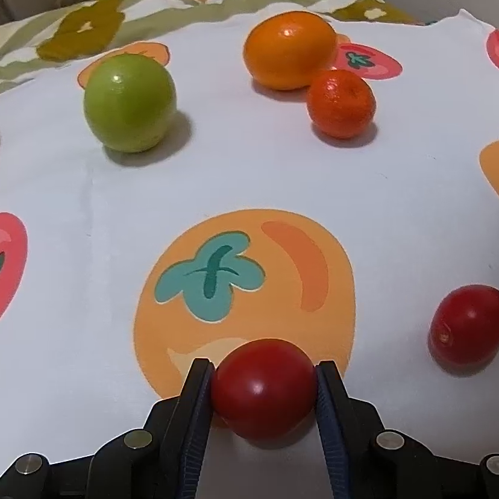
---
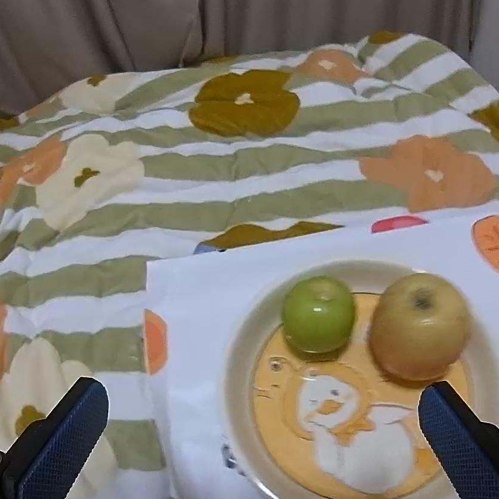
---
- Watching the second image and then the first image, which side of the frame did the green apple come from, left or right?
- right
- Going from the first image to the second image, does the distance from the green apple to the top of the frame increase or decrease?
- increase
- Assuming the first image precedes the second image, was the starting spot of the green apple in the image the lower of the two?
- no
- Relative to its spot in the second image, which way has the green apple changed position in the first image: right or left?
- left
